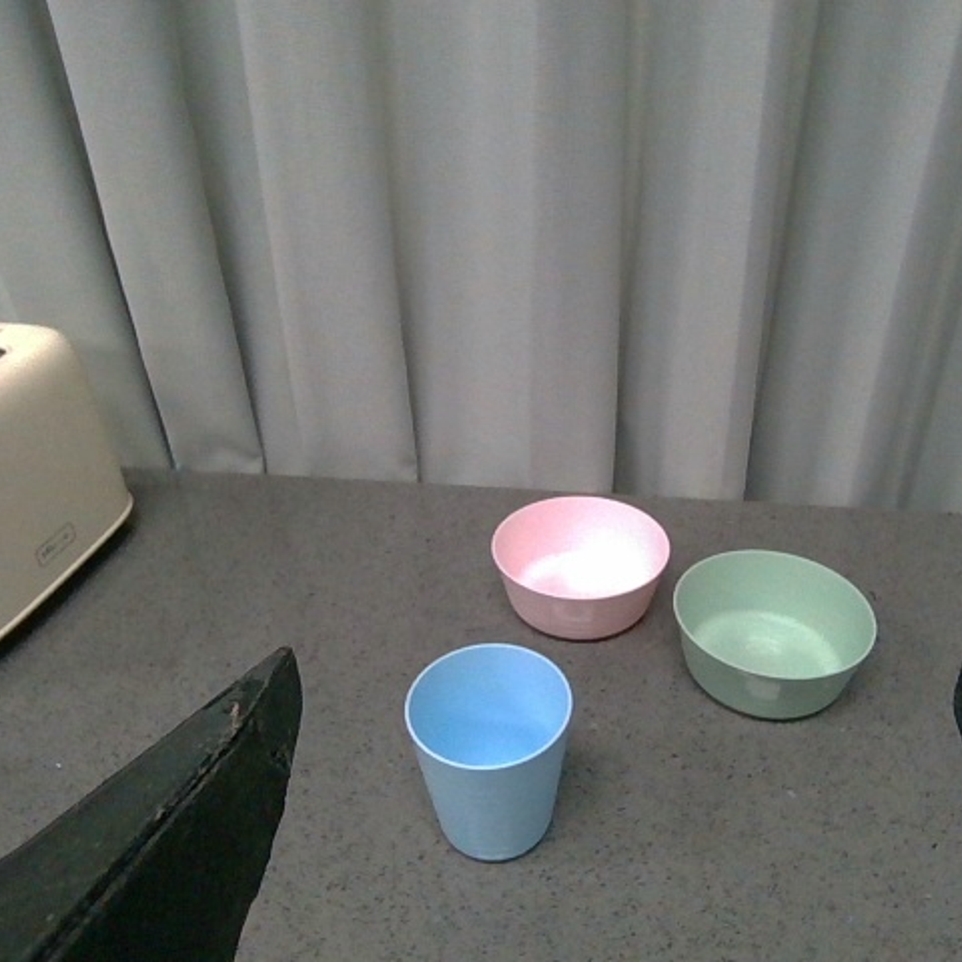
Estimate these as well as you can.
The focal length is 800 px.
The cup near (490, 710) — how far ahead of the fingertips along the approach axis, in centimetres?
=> 22.3 centimetres.
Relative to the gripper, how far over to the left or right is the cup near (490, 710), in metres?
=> Left: 0.038 metres.
